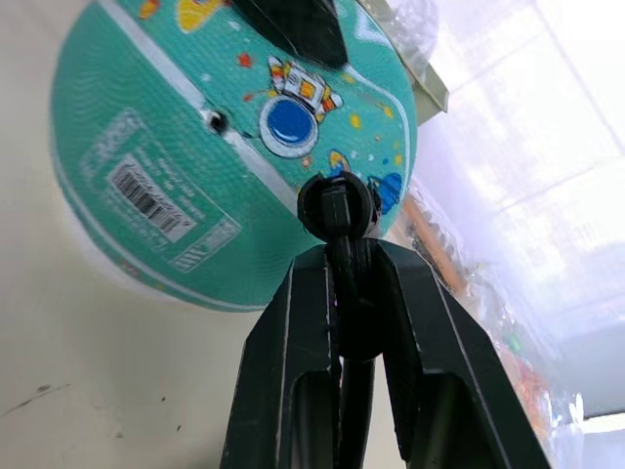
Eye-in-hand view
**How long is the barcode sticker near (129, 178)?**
0.031 metres

